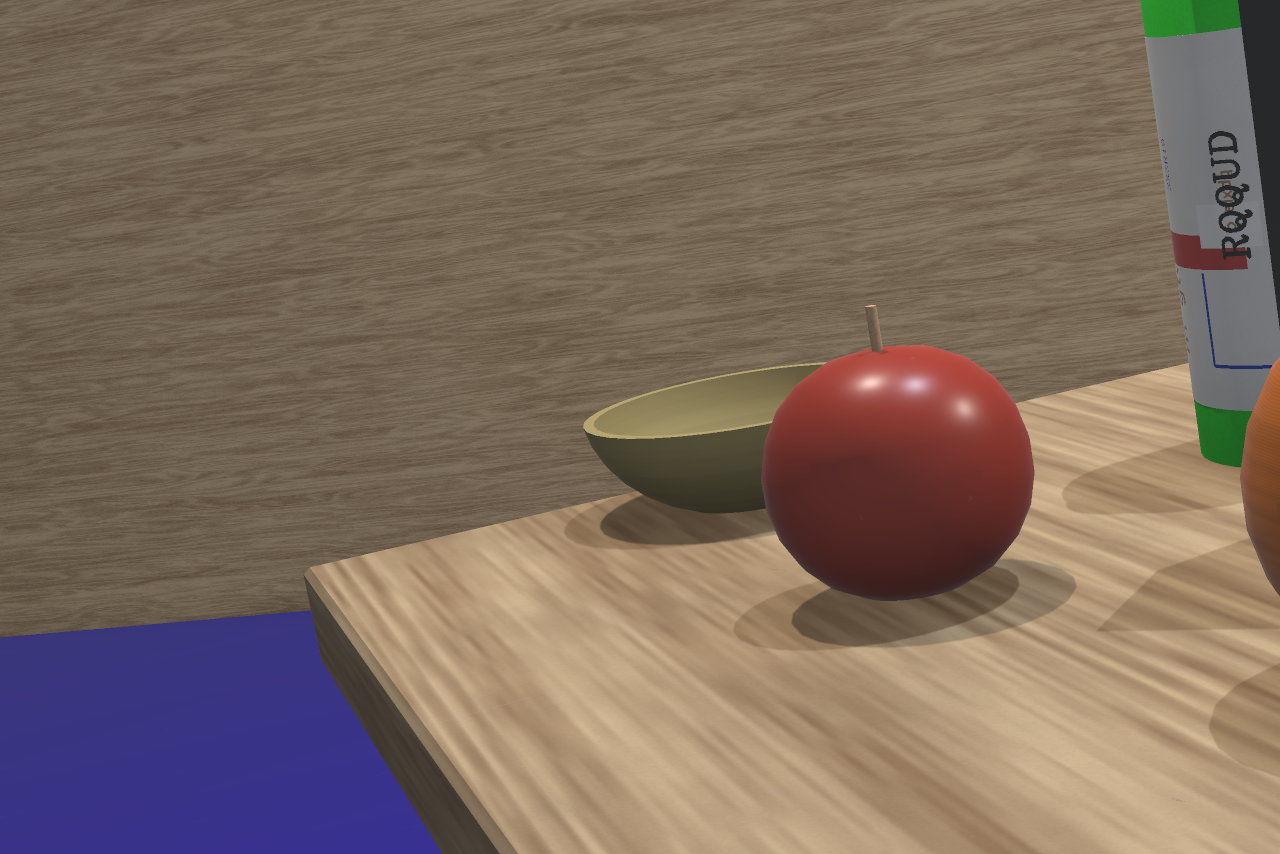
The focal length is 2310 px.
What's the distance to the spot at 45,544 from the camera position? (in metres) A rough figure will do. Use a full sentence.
The distance from the camera to the spot at 45,544 comes out to 4.5 m.

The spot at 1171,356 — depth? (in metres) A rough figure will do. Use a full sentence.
From the lens, the spot at 1171,356 is about 3.7 m away.

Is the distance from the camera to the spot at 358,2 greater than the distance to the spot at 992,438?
yes

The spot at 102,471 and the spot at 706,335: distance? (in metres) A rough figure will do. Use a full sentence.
In the real scene, the spot at 102,471 and the spot at 706,335 are separated by 1.2 m, point to point.

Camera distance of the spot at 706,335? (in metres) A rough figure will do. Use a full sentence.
From where the picture was taken, the spot at 706,335 is about 4.0 m away.

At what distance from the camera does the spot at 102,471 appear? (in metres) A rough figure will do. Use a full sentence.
The z-distance from the camera to the spot at 102,471 is 4.4 m.

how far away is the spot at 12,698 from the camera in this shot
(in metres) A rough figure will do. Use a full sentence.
The spot at 12,698 sits 4.1 m from the camera.

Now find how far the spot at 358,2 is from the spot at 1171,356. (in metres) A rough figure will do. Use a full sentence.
Between the spot at 1171,356 and the spot at 358,2, the distance is 1.5 m.

